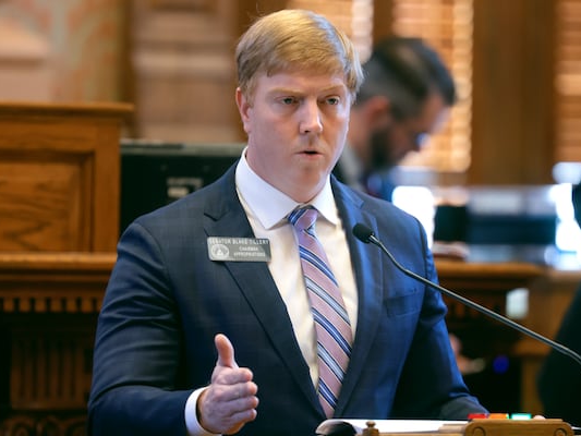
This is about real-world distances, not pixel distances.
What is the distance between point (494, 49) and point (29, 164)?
350 inches

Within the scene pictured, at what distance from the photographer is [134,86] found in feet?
44.9

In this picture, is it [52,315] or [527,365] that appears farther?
[527,365]

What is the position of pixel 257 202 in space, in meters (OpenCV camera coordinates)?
(-0.07, -0.03, 5.26)

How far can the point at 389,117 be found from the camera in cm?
995

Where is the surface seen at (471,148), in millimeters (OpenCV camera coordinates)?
(1184, -453, 16431)

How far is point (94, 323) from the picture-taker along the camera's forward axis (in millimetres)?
6827

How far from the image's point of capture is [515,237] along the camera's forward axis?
16.2 metres

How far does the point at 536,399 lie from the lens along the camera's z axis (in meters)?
13.0

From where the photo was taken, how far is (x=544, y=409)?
7933mm

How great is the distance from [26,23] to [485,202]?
4.02 metres

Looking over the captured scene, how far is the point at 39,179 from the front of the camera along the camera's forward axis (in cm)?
781

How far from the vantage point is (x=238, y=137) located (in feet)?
44.9

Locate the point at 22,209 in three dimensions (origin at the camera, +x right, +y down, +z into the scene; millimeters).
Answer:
(-828, -25, 7762)

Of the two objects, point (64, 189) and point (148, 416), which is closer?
point (148, 416)

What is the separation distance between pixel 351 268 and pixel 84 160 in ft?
8.78

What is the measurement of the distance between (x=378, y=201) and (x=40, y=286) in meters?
1.35

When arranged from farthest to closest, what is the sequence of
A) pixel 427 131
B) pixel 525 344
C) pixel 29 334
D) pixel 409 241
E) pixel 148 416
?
pixel 525 344, pixel 427 131, pixel 29 334, pixel 409 241, pixel 148 416

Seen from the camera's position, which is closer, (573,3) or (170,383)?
(170,383)

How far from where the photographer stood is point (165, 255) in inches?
198

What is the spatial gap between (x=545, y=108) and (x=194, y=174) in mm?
8886

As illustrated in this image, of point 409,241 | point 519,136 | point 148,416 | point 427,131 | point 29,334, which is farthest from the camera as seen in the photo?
point 519,136

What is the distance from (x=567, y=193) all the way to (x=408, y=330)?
11205 millimetres
